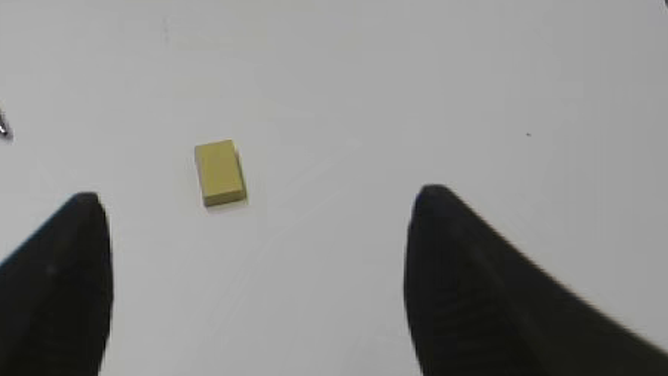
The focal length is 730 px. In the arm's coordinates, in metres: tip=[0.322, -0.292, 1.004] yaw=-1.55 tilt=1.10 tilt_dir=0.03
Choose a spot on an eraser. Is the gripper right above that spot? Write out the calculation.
Eraser: pixel (221, 171)
Spot straight below the gripper: below the image
Error right in the image ≈ -0.019 m
Error up in the image ≈ 0.147 m
Image right, in the arm's axes = (cos(yaw), sin(yaw)) = (cos(-1.55), sin(-1.55)) = (0.021, -1.000)
Image up, in the arm's axes = (-sin(yaw), cos(yaw)) = (1.000, 0.021)
Move = error right * image right + error up * image up = -0.019 * (0.021, -1.000) + 0.147 * (1.000, 0.021) = (0.147, 0.022) m
Goal = tip + move = (0.322, -0.292) + (0.147, 0.022) = (0.469, -0.270) m
Length of the move = sqrt(0.147^2 + 0.022^2) = 0.149 m
Lined up (within 0.02 m)? 0.149 >= 0.02, so no
